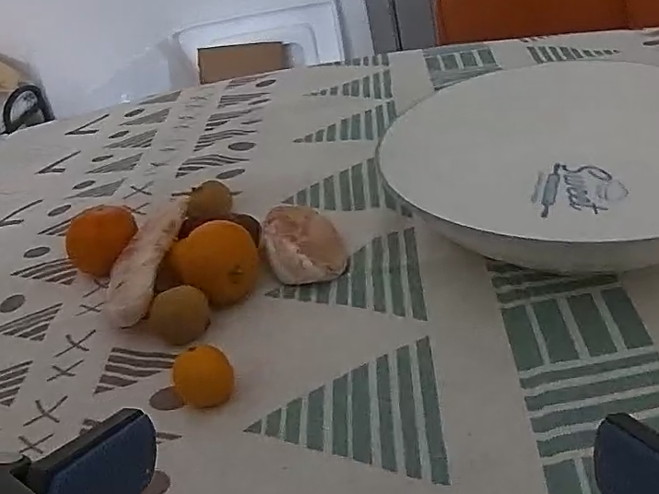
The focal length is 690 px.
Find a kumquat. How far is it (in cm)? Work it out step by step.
Position in the image: (203, 375)
Edge pixels: (203, 345), (203, 409)
Size in the image = 409 − 345 = 64 px
Physical size ≈ 2.6 cm
Distance from the camera = focal length × physical size / size in the image = 690 × 2.6 / 64 = 28.0 cm
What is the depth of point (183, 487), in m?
0.232
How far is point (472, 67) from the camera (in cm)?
52.9
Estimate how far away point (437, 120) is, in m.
0.385
